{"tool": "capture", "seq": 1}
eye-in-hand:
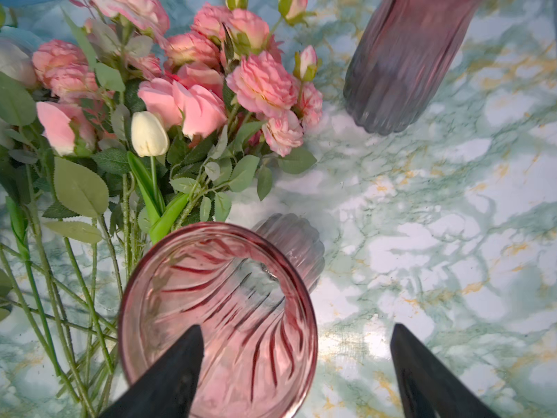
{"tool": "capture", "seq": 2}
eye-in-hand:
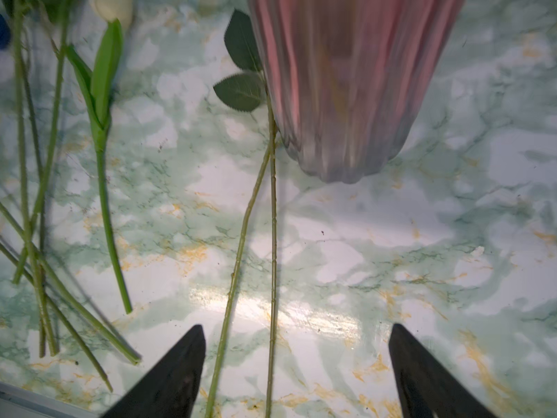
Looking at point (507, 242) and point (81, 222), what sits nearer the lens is point (507, 242).
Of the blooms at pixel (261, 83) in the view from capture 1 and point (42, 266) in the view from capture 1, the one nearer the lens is the blooms at pixel (261, 83) in the view from capture 1.
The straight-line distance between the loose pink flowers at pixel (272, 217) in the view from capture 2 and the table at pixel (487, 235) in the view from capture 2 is nineteen centimetres.
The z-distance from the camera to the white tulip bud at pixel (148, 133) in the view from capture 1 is twenty-five centimetres.
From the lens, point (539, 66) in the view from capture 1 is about twenty-seven centimetres away.
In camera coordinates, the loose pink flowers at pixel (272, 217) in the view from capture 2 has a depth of twenty-two centimetres.
